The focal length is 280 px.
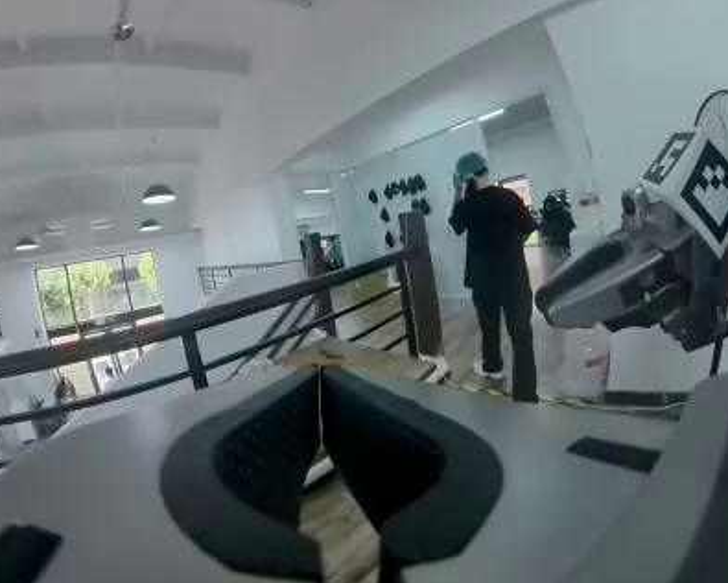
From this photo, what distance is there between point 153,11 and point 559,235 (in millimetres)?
7271

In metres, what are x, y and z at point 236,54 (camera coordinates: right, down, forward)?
(-1.556, -3.005, 2.490)

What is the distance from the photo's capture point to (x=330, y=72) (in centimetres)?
199.8

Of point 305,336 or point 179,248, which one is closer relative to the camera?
point 305,336

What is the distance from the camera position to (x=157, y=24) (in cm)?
149.0

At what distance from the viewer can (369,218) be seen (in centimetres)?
469.1

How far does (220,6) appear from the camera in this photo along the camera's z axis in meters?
1.59

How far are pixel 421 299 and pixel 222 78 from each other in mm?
3883

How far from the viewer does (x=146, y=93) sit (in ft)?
8.12

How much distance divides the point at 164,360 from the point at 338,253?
3.36 m

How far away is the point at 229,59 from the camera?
249.2cm

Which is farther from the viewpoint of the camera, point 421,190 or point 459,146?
point 421,190

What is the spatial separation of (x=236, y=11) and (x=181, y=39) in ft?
2.49

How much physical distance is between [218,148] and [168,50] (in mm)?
2154

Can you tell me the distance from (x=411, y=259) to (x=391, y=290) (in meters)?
0.32

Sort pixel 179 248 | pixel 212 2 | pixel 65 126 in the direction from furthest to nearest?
pixel 179 248 → pixel 65 126 → pixel 212 2

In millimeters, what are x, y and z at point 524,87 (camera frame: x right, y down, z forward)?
(1861, -2089, 2389)

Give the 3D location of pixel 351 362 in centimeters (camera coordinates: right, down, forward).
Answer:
(-4.6, 27.2, 107.9)

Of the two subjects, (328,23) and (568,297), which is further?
(328,23)

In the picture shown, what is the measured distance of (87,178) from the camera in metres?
3.64

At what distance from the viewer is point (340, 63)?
1902mm

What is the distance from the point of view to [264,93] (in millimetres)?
2714

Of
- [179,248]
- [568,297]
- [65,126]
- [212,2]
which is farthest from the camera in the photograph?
[179,248]
